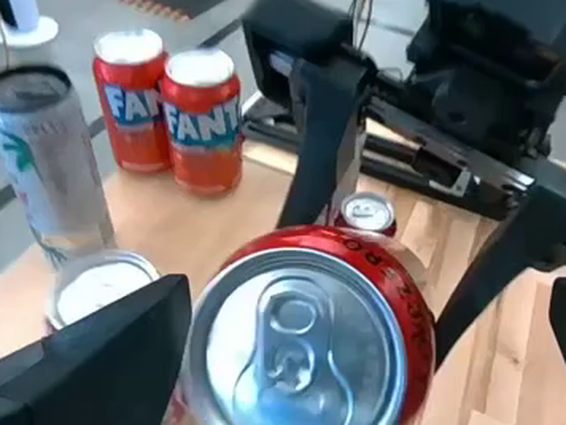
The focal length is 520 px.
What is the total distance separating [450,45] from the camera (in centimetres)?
17.8

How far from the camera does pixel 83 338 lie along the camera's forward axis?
0.254 feet

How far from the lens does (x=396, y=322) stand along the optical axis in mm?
114

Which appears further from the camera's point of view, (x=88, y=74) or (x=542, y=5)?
(x=88, y=74)

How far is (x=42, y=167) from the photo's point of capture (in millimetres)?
344

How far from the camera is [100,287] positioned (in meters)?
0.27

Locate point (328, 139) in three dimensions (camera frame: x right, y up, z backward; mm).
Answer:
(17, 27, -191)

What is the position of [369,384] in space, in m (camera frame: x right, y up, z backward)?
(0.020, -0.040, -0.118)

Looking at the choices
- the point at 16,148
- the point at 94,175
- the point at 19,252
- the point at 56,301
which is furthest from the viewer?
the point at 19,252

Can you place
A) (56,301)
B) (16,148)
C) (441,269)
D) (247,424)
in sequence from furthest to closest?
(441,269)
(16,148)
(56,301)
(247,424)

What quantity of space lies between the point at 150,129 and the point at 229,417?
0.37 metres

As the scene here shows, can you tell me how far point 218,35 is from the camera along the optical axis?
269.0cm

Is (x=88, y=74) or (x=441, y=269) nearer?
(x=441, y=269)

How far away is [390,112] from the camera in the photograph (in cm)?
20.2

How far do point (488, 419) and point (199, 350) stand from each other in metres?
0.46

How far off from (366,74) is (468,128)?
0.04 m

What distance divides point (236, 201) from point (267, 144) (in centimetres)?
30.3

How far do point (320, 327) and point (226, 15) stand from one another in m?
2.96

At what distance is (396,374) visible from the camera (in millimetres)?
115

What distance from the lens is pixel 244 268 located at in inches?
4.99

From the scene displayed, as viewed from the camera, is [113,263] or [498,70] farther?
[113,263]

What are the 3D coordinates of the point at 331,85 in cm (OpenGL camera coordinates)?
(1.8, 4.7, -18.7)

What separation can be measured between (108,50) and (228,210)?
166mm
